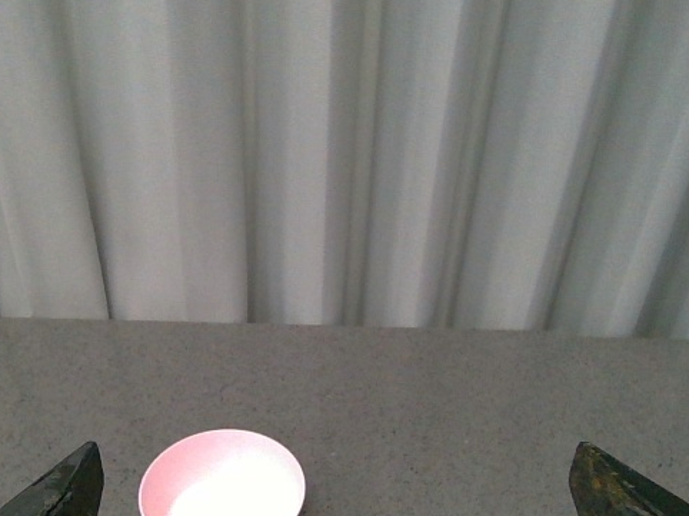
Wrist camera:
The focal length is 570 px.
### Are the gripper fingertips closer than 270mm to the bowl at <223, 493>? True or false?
false

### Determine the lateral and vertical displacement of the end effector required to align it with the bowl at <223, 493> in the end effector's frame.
left 55mm, down 284mm

